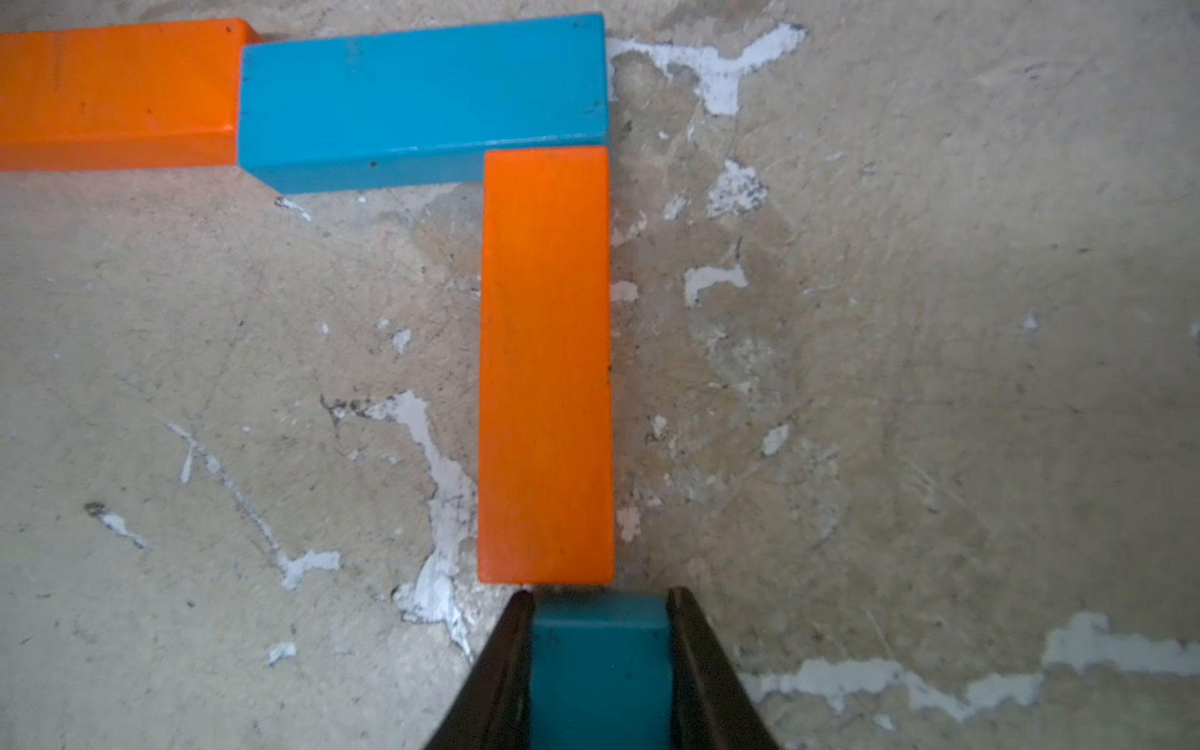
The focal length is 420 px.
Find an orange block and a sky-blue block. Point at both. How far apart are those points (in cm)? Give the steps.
Orange block: at (544, 324), depth ≈ 9.2 cm
Sky-blue block: at (381, 110), depth ≈ 9.9 cm
Offset in the image plane ≈ 6.2 cm
Depth offset = 9.9 - 9.2 = 0.7 cm
Straight-line distance = √(offset in the image plane² + depth offset²) = √(6.2² + 0.7²) = 6.2 cm
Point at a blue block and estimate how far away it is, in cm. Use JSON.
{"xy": [589, 642], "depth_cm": 8.1}
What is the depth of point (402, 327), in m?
0.110
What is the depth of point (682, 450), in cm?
10.2
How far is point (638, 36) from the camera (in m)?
0.114
